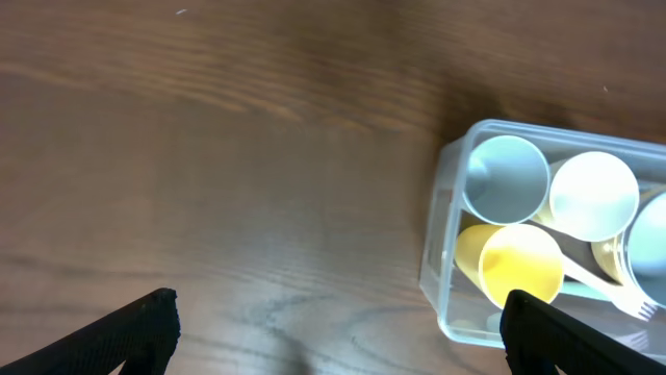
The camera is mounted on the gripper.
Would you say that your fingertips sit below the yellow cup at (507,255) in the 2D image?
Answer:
yes
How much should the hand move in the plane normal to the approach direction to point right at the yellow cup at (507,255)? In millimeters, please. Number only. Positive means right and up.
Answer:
(+165, -128)
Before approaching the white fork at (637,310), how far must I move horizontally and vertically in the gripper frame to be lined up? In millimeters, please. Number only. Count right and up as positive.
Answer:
(+334, -213)
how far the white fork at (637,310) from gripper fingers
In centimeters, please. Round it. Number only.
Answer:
45
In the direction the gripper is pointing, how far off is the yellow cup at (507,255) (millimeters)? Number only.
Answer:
190
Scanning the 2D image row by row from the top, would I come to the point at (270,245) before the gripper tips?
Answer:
yes
